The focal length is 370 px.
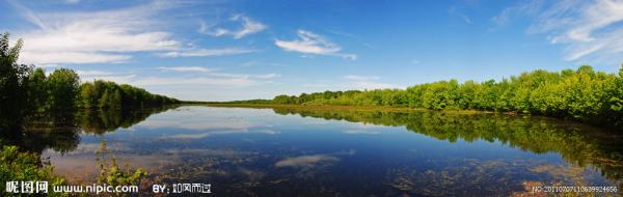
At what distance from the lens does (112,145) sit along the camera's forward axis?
36.8 m

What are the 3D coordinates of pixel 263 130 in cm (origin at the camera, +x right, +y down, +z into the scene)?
(-749, 492, 5788)

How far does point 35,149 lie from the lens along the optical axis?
3256cm

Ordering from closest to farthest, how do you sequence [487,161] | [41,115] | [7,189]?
[7,189]
[487,161]
[41,115]

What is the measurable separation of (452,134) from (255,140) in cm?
2742

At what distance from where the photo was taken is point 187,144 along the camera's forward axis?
38.2 meters

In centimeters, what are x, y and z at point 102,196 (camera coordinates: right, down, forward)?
(-993, 466, 1770)

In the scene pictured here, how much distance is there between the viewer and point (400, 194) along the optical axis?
19562 millimetres

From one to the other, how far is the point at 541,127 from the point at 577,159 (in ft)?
119

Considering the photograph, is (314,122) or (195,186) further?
(314,122)

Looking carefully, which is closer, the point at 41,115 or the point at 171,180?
the point at 171,180

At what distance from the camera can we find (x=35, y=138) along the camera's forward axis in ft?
133

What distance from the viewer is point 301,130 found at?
58.1 m

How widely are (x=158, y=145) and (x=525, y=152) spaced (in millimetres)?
35685

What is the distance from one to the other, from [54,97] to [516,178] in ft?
265

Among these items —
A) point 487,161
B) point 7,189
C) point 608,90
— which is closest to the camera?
point 7,189

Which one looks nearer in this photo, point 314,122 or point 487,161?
point 487,161

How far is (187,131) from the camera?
2135 inches

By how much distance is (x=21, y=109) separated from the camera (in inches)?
1256

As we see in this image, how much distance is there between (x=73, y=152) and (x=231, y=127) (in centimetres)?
3248

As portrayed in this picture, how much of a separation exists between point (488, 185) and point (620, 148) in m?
24.8

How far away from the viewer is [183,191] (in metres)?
19.3

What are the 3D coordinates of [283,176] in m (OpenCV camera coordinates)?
(-1.72, 4.89, 23.25)
